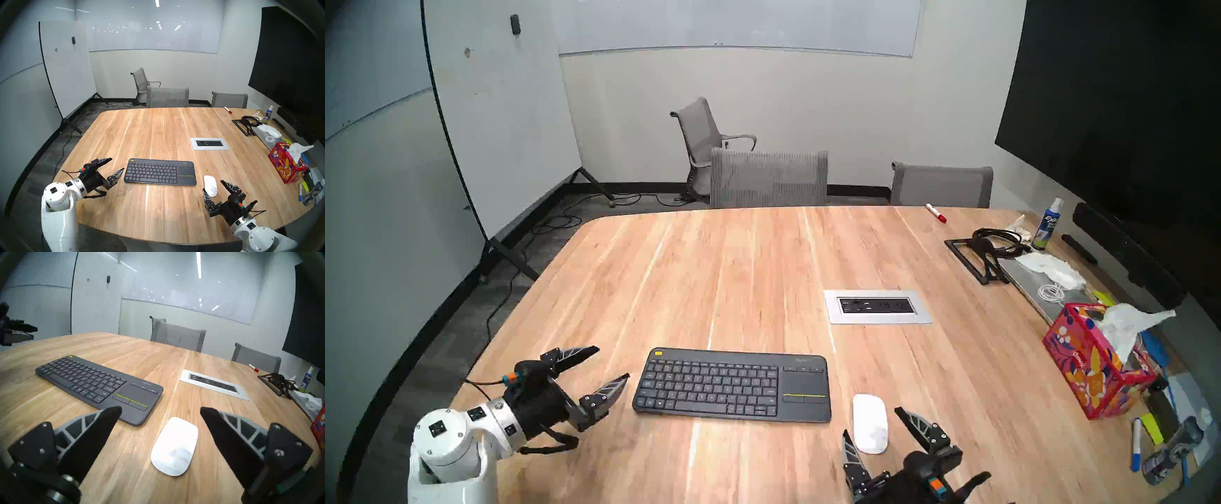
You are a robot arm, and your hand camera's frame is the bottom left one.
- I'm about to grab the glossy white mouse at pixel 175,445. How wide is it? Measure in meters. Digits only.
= 0.058
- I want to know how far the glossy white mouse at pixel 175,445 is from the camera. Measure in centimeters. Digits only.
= 17.7
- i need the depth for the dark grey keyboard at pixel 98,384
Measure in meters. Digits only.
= 0.281
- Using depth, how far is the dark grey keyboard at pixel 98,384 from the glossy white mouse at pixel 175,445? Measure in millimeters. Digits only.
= 214
